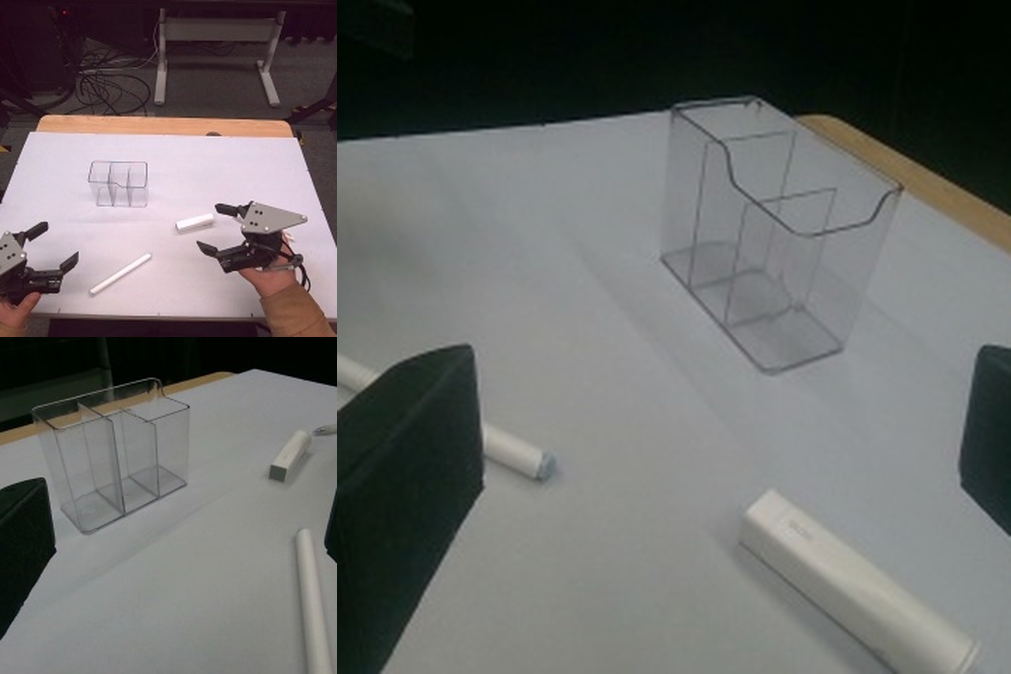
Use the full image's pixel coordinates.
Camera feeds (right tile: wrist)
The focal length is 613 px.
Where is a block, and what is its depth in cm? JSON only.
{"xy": [854, 582], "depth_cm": 21.6}
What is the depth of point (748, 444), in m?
0.290
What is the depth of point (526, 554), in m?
0.236
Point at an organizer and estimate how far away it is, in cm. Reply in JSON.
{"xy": [770, 234], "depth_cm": 28.8}
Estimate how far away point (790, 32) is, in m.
1.272
